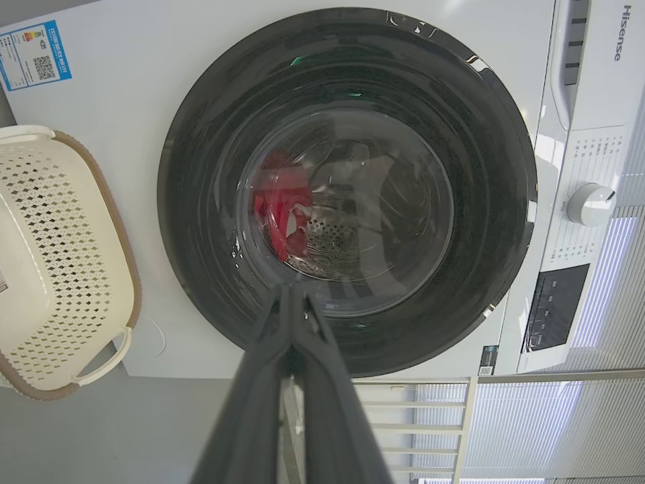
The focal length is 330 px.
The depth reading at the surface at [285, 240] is 50.6 centimeters.
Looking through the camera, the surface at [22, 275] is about 41.5 centimeters away.
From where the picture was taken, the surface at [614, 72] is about 33.6 centimeters away.
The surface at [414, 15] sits 32.0 centimeters from the camera.
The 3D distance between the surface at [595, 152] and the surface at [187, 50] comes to 47.2 centimeters.
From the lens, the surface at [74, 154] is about 38.0 centimeters away.
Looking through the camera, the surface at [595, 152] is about 37.4 centimeters away.
